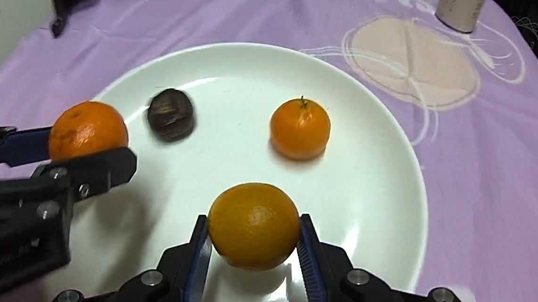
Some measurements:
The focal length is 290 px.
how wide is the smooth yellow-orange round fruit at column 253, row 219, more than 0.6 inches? Yes
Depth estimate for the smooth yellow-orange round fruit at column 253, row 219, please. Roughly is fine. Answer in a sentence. The distance from the camera to the smooth yellow-orange round fruit at column 253, row 219 is 4 inches.
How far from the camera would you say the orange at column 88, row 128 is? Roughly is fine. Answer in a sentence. The orange at column 88, row 128 appears at a camera distance of 5 inches.
